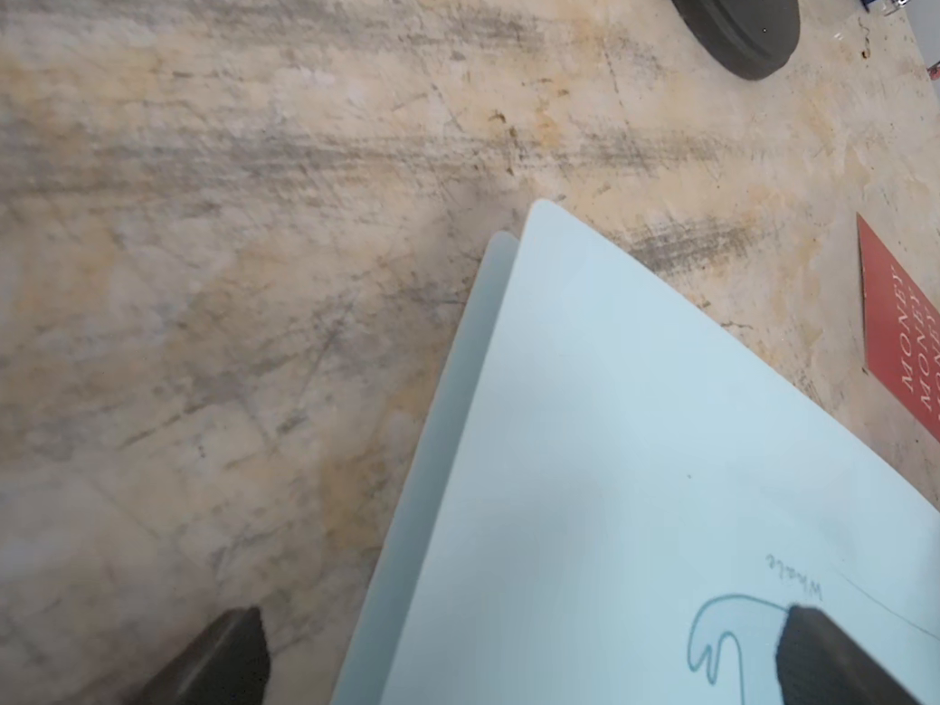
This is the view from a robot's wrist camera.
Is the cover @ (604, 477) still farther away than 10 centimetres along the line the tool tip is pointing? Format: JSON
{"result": false}

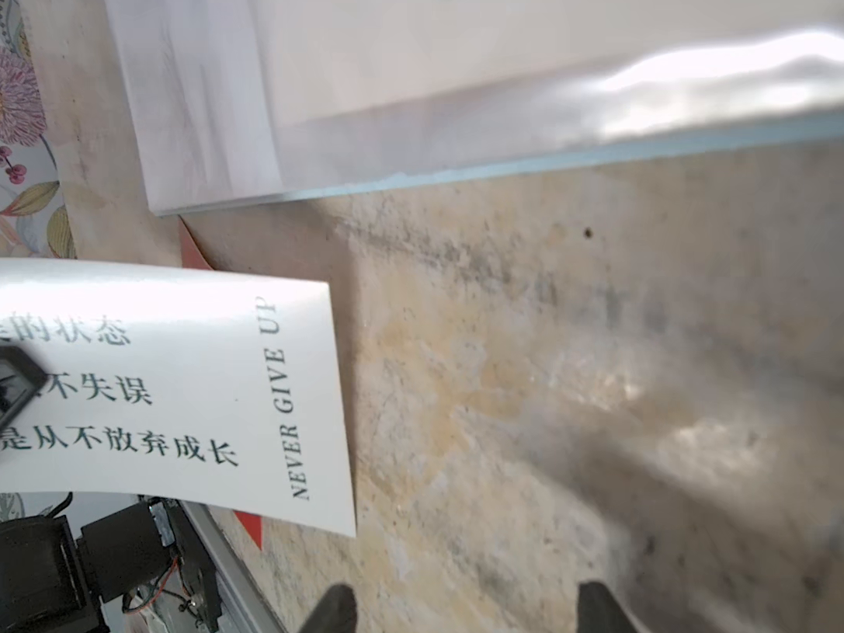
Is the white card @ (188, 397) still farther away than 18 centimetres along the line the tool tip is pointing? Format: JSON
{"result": false}

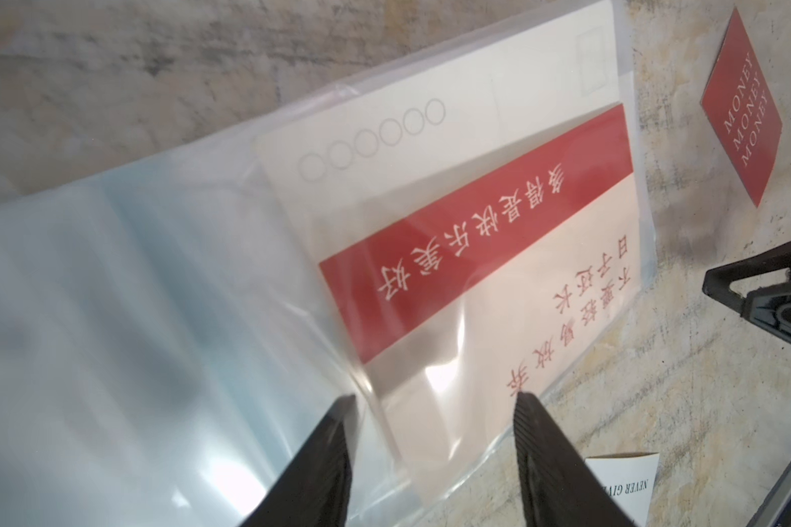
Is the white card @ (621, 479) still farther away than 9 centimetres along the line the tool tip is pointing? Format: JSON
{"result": false}

